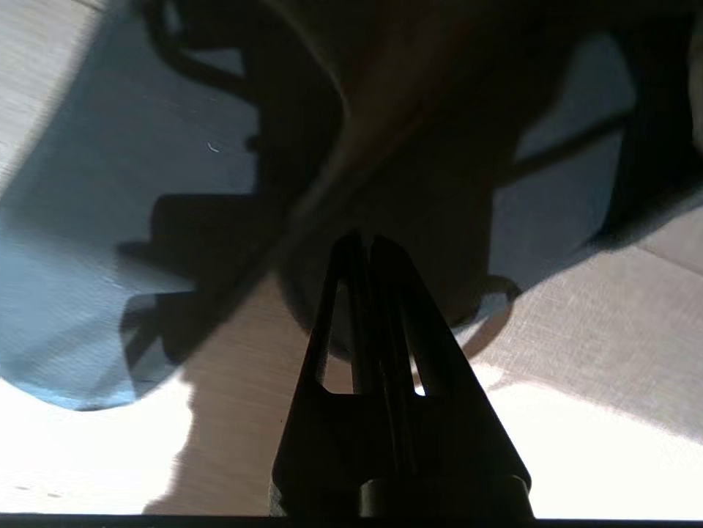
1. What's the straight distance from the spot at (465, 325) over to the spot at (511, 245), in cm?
3.6 centimeters
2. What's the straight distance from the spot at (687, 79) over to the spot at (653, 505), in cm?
20.4 centimeters
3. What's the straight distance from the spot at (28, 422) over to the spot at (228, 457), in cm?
8.1 centimeters
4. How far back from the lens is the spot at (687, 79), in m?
0.173 meters
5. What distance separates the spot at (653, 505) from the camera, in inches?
9.6 inches
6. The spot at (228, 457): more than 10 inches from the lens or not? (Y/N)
N
